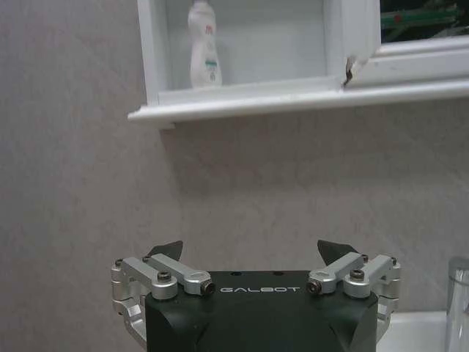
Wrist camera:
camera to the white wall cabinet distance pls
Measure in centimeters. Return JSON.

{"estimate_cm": 49.4}

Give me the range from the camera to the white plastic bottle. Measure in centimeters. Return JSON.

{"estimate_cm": 41.8}

